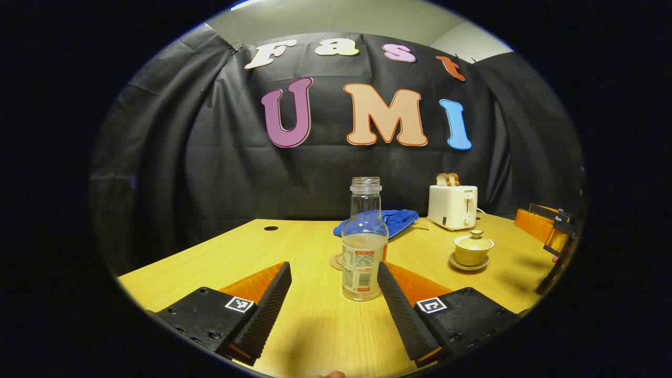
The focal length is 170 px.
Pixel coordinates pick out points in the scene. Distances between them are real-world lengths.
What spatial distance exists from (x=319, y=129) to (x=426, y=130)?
0.420 meters

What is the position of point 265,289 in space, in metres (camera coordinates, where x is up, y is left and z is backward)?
(-0.069, 0.044, -0.083)

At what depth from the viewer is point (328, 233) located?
20.50 inches

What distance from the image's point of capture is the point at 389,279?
102 millimetres

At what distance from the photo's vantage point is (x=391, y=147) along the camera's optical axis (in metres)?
0.576

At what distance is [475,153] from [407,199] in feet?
1.503

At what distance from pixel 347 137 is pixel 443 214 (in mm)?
450

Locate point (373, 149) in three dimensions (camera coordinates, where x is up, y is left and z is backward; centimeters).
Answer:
(17.8, -13.9, -58.0)

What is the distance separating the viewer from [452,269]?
0.756 feet

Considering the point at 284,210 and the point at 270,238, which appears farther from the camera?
the point at 284,210

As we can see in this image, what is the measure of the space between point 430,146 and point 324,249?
57.8 cm

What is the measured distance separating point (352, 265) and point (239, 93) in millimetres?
844

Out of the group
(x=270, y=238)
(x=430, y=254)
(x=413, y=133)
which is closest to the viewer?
(x=430, y=254)

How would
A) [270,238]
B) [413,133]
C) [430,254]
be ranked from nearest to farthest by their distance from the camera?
[430,254], [270,238], [413,133]

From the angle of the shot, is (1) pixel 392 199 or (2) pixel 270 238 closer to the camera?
(2) pixel 270 238

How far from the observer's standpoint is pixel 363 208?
0.611ft

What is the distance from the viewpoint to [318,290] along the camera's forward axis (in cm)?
22.8

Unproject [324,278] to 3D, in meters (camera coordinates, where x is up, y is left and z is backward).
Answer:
(-0.174, 0.018, -0.266)

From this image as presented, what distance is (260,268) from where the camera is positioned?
0.954ft

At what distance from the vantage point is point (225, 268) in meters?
0.266

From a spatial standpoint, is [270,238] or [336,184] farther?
[336,184]

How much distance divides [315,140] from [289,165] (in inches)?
5.62

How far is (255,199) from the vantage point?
626mm
